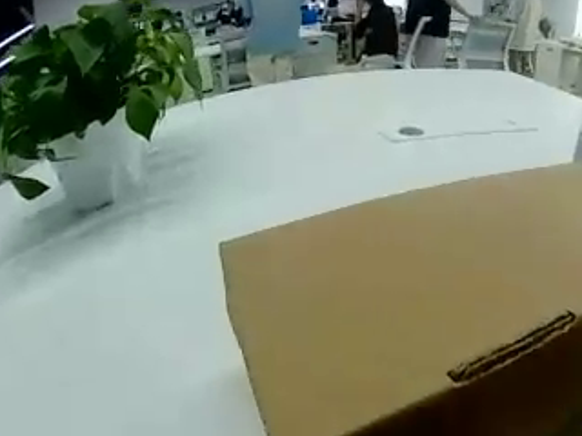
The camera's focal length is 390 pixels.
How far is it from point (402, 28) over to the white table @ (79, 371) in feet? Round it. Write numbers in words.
Nine feet.

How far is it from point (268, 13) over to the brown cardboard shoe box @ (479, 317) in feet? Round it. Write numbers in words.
Nine feet.

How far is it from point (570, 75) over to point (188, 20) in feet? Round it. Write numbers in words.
Seventeen feet.

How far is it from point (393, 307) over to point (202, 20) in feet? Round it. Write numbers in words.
Twenty feet.

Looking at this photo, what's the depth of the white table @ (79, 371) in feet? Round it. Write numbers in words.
One foot.

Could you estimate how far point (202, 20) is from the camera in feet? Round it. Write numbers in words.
Seventeen feet.

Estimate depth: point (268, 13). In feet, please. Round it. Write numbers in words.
Eight feet.

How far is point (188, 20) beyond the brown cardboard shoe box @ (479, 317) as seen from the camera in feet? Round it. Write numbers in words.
Seventeen feet.

